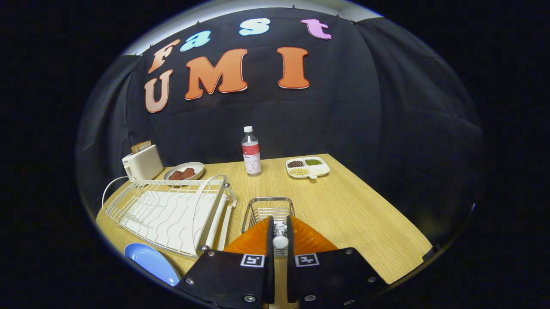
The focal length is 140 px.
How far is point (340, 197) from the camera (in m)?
0.335
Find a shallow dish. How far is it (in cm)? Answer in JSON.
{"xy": [184, 171], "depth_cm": 51.5}
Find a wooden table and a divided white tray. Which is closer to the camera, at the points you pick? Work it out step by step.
Wooden table: at (365, 214), depth ≈ 25.5 cm
Divided white tray: at (307, 167), depth ≈ 49.4 cm
Depths: 25.5 < 49.4
Closer to the camera: wooden table
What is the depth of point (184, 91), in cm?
53.5
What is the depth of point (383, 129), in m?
0.636
